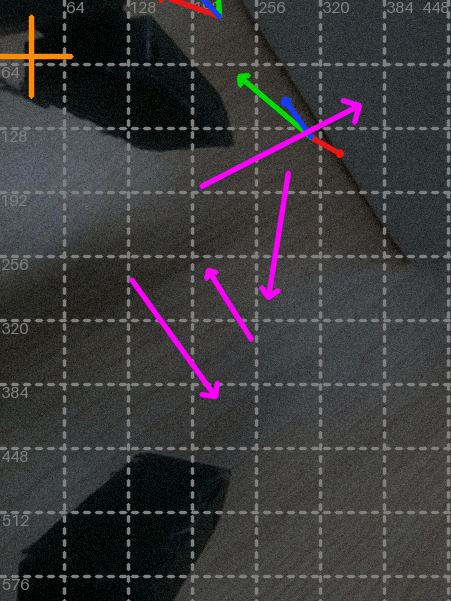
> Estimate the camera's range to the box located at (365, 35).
Approximately 4.4 inches
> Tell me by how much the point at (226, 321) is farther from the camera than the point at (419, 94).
Approximately 1.8 inches
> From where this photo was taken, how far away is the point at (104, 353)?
Approximately 5.8 inches
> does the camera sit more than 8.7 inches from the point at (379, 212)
No
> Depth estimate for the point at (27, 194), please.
Approximately 5.4 inches
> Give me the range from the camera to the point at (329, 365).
Approximately 6.6 inches
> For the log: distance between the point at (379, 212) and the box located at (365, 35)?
Approximately 2.7 inches
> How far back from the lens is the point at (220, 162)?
Approximately 6.1 inches
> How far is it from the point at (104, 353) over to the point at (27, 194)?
Approximately 2.4 inches
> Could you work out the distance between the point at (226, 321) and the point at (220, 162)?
Approximately 2.4 inches
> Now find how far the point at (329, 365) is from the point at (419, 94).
Approximately 4.1 inches
